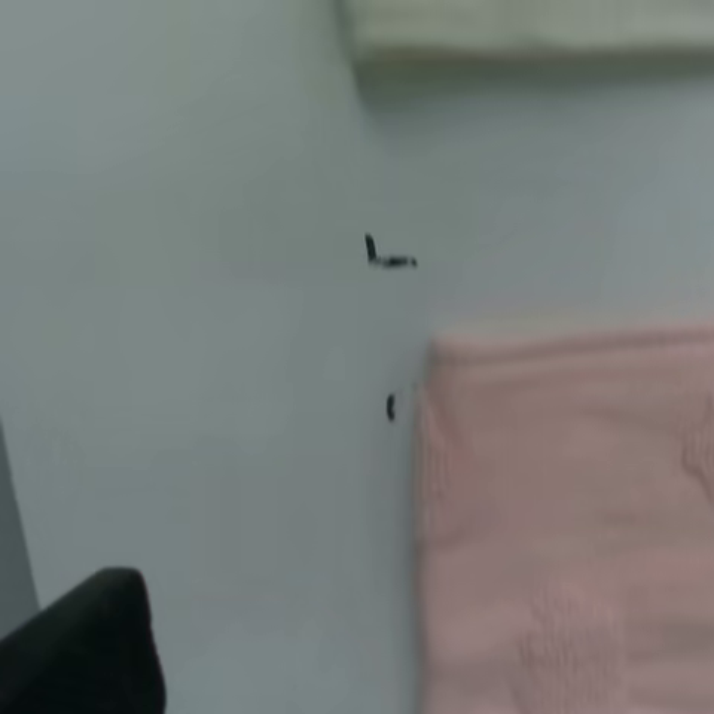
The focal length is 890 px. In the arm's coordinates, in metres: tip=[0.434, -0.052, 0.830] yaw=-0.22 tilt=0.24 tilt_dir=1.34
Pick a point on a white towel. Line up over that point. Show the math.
White towel: pixel (470, 29)
Spot straight below the gripper: (489, 424)
Error right in the image ~ -0.005 m
Error up in the image ~ 0.094 m
Image right, in the arm's axes = (cos(yaw), sin(yaw)) = (cos(-0.22), sin(-0.22)) = (0.976, -0.218)
Image up, in the arm's axes = (-sin(yaw), cos(yaw)) = (0.218, 0.976)
Move = error right * image right + error up * image up = -0.005 * (0.976, -0.218) + 0.094 * (0.218, 0.976) = (0.016, 0.093) m
Target = tip + move = (0.434, -0.052) + (0.016, 0.093) = (0.450, 0.041) m
Distance to move = sqrt(0.016**2 + 0.093**2) = 0.094 m
Lined up already (within 0.02 m)? 0.094 >= 0.02, so no
